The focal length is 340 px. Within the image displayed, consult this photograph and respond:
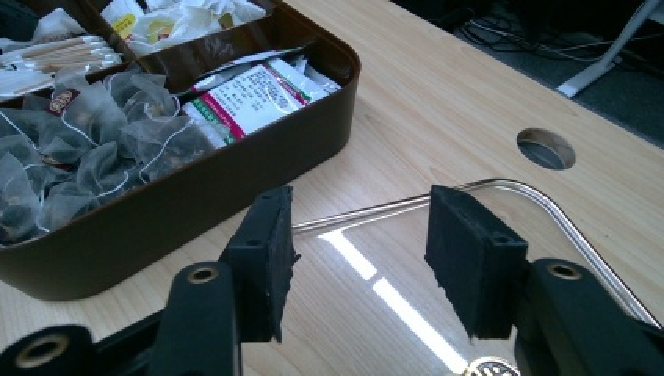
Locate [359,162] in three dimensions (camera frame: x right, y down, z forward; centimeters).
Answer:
(2.2, -2.0, 27.0)

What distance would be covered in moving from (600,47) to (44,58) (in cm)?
220.2

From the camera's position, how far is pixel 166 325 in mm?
55

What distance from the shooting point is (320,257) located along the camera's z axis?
21.9 centimetres

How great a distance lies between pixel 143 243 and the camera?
19.0 cm

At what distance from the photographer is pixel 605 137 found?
0.309 meters

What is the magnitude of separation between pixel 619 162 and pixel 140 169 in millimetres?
370

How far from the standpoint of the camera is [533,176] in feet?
0.898

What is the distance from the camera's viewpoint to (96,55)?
250 mm

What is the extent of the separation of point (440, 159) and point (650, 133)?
1614mm

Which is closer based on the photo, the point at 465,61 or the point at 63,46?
the point at 63,46

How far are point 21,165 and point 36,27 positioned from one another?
0.564ft

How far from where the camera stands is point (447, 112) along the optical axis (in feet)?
1.034

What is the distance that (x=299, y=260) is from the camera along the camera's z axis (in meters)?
0.217

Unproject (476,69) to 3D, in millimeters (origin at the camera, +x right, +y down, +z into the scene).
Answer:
(155, -126, 361)

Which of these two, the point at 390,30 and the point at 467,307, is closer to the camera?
the point at 467,307

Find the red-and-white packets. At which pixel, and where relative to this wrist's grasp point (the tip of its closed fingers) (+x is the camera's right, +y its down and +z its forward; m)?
[254, 90], offset (-0.062, -0.074, 0.122)

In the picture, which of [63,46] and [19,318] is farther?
[63,46]
